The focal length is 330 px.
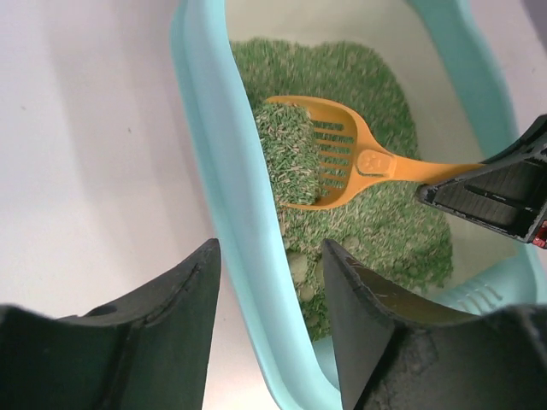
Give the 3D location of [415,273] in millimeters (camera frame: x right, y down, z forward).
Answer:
(179, 87, 425)

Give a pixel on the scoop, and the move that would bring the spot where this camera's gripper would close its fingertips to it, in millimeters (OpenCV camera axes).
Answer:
(359,157), offset (74, -60, 136)

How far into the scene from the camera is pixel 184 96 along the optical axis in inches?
12.12

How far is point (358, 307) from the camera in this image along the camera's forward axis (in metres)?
0.082

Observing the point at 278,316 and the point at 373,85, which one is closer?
the point at 278,316

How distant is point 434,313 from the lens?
68 mm

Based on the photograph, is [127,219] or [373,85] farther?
[373,85]

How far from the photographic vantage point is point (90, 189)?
0.357m

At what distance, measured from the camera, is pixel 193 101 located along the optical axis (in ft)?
0.997

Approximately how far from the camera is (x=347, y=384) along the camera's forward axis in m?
0.097

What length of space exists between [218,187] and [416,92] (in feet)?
1.054

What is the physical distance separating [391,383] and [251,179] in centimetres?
19.5

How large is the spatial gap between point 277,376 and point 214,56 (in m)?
0.261

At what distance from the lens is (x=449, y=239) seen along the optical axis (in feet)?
1.466

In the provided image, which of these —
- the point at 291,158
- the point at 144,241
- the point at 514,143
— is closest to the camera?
the point at 514,143

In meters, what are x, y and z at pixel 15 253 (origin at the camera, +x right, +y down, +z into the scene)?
(-0.258, 0.047, 0.326)

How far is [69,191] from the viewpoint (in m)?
0.351

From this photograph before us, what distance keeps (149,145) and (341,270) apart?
337mm
